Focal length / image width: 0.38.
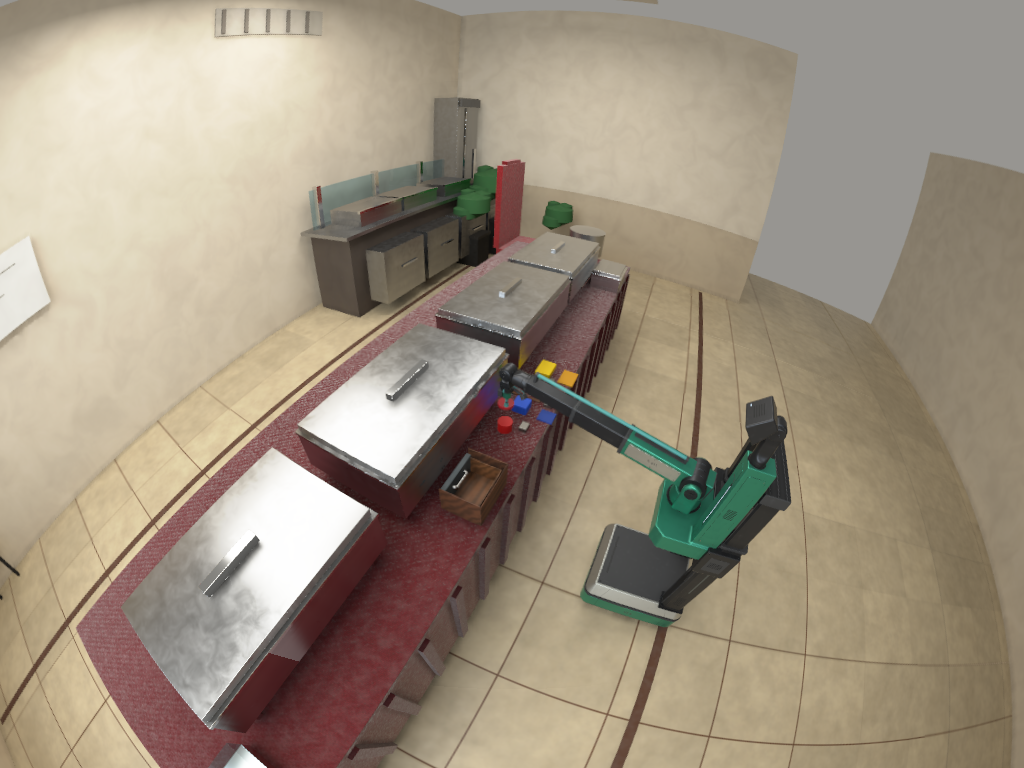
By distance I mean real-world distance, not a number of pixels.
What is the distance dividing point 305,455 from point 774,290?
7.699 metres

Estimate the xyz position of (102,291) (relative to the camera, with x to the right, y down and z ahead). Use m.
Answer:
(-3.281, -0.741, 1.796)

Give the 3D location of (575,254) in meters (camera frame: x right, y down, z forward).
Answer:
(0.506, -1.031, 2.951)

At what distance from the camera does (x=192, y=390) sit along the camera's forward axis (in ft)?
9.710

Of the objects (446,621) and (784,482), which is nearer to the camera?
(784,482)

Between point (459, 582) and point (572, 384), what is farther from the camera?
point (572, 384)

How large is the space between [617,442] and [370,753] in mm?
1556

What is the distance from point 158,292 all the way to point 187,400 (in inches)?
43.34

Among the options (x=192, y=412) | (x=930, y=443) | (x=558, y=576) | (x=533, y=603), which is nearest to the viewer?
(x=533, y=603)

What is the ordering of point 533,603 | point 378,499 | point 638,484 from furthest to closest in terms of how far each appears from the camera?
point 638,484, point 533,603, point 378,499

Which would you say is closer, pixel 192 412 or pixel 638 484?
pixel 638 484

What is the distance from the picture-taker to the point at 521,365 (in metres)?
2.131

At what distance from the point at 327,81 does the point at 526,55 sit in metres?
3.064

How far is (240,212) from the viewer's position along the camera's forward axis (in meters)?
2.873

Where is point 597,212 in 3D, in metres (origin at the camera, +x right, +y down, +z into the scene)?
(1.314, -2.635, 5.479)

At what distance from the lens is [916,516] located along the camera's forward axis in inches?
85.04

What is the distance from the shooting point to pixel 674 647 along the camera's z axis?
167.1 cm

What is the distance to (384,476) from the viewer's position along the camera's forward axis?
1.237 metres

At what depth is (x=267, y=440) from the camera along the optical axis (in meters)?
1.692

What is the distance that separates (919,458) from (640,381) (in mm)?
3885

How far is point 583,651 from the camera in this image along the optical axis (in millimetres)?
1682

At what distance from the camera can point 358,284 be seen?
12.876ft

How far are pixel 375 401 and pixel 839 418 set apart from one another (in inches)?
180.66
